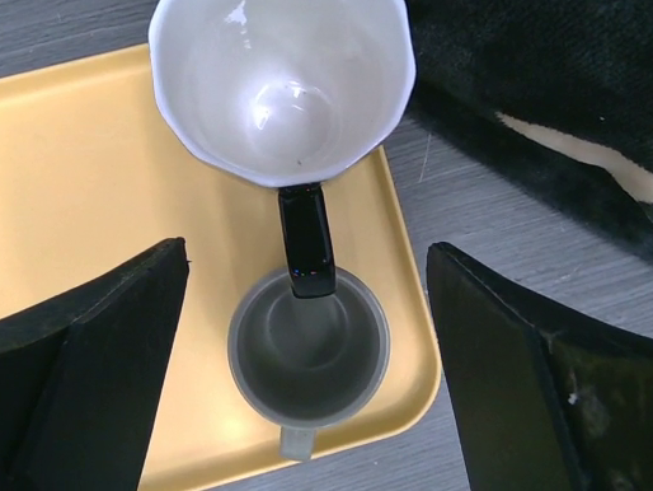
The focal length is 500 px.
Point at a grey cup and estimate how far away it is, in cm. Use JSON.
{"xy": [309, 360], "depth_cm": 24.6}
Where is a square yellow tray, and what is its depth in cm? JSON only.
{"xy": [52, 173], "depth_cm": 25.9}
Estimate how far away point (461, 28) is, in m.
0.16
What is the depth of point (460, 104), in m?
0.25
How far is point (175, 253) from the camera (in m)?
0.14
